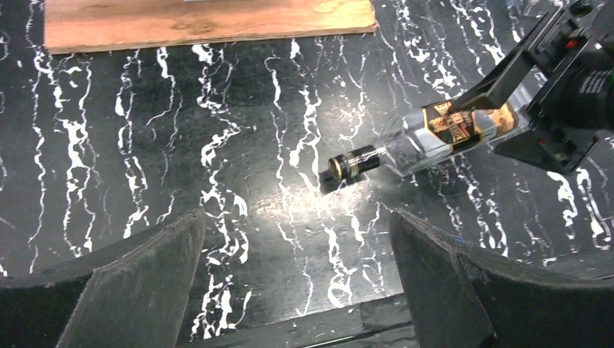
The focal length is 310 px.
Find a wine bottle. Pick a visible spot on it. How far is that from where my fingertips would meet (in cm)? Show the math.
Where the fingertips would meet: pixel (296, 214), depth ≈ 14.9 cm
Wine bottle: pixel (425, 135), depth ≈ 35.2 cm
Forward = object depth − fingertip depth = 35.2 − 14.9 = 20.3 cm
Right of the fingertips ≈ 14.2 cm
Down from the fingertips ≈ -6.4 cm
Straight-line distance = √(forward² + right² + down²) = √(20.3² + 14.2² + (-6.4)²) = 25.6 cm
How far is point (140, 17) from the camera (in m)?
0.41
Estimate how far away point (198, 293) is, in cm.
33.9
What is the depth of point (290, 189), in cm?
38.5
